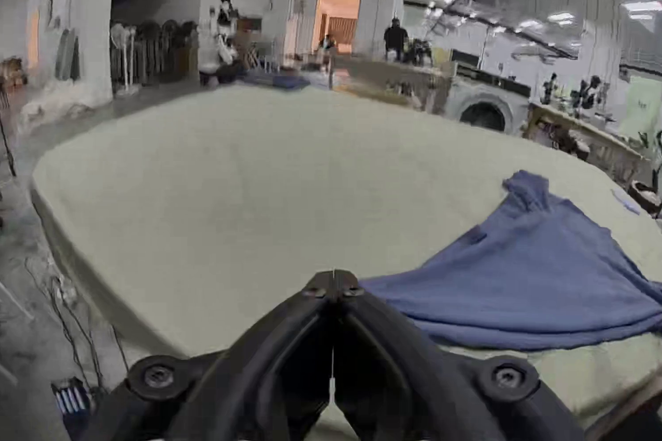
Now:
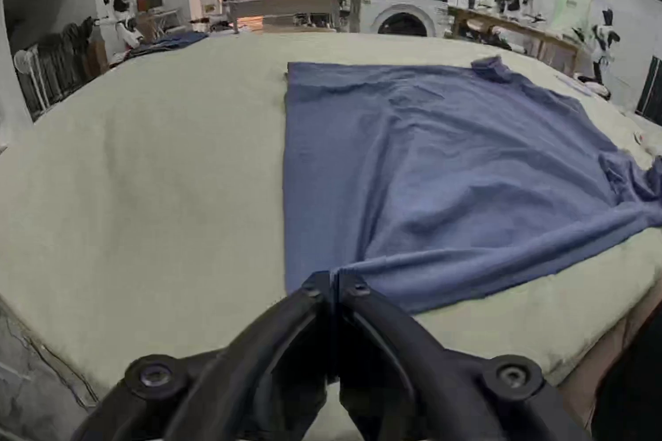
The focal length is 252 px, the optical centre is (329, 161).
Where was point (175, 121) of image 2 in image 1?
[308, 182]
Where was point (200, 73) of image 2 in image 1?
[317, 132]
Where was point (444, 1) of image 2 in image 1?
[526, 96]
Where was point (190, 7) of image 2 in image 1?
[286, 41]
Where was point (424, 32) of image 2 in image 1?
[502, 125]
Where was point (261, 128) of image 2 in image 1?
[386, 214]
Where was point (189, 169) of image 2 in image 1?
[332, 235]
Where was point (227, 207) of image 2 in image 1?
[369, 277]
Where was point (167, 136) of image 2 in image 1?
[304, 194]
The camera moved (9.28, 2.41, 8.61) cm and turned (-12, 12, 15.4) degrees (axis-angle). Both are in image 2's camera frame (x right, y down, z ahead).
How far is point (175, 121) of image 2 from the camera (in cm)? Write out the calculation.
Same point in image 1: (308, 182)
Lens distortion: too large to triangulate
Depth ≈ 30.2 cm
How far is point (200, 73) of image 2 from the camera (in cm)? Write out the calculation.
Same point in image 1: (317, 132)
Lens distortion: too large to triangulate
Depth ≈ 47.7 cm
